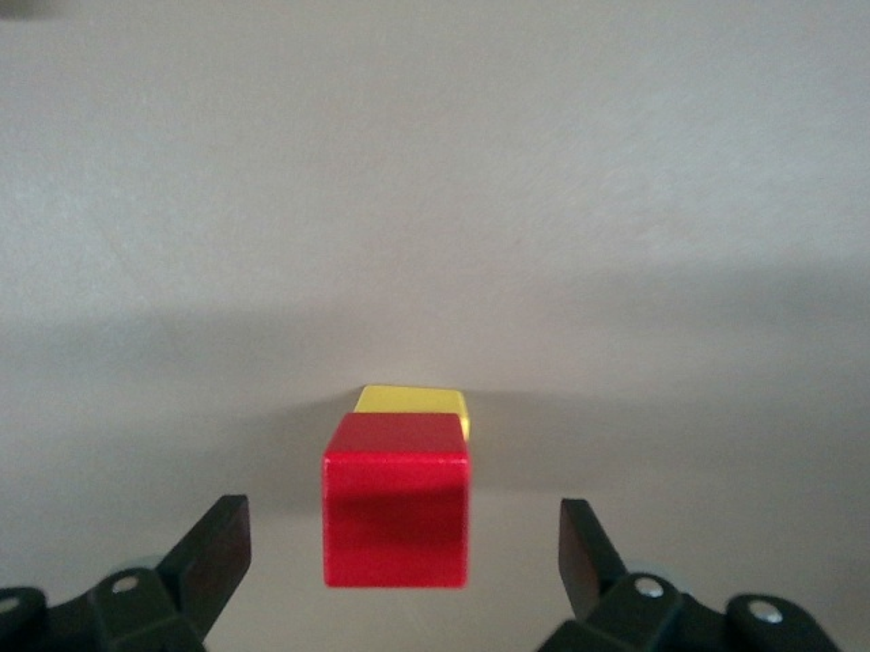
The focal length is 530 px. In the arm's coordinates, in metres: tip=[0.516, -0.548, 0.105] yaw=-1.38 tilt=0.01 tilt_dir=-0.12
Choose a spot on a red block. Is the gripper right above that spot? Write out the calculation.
Red block: pixel (397, 469)
Going straight down, the gripper lands at: (409, 507)
Offset right in the image ≈ -0.003 m
Offset up in the image ≈ 0.014 m
Image right, in the arm's axes = (cos(yaw), sin(yaw)) = (cos(-1.38), sin(-1.38)) = (0.190, -0.982)
Image up, in the arm's axes = (-sin(yaw), cos(yaw)) = (0.982, 0.190)
Move = offset right · image right + offset up · image up = -0.003 · (0.190, -0.982) + 0.014 · (0.982, 0.190) = (0.013, 0.006) m
Target = tip + move = (0.516, -0.548) + (0.013, 0.006) = (0.529, -0.542) m
Distance to move = √(0.013² + 0.006²) = 0.014 m
Lined up (within 0.02 m)? 0.014 < 0.02, so yes
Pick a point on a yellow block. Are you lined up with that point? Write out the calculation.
Yellow block: pixel (378, 397)
Going straight down, the gripper lands at: (409, 507)
Offset right in the image ≈ -0.019 m
Offset up in the image ≈ 0.023 m
Image right, in the arm's axes = (cos(yaw), sin(yaw)) = (cos(-1.38), sin(-1.38)) = (0.190, -0.982)
Image up, in the arm's axes = (-sin(yaw), cos(yaw)) = (0.982, 0.190)
Move = offset right · image right + offset up · image up = -0.019 · (0.190, -0.982) + 0.023 · (0.982, 0.190) = (0.019, 0.023) m
Target = tip + move = (0.516, -0.548) + (0.019, 0.023) = (0.535, -0.525) m
Distance to move = √(0.019² + 0.023²) = 0.030 m
Lined up (within 0.02 m)? 0.030 ≥ 0.02, so no
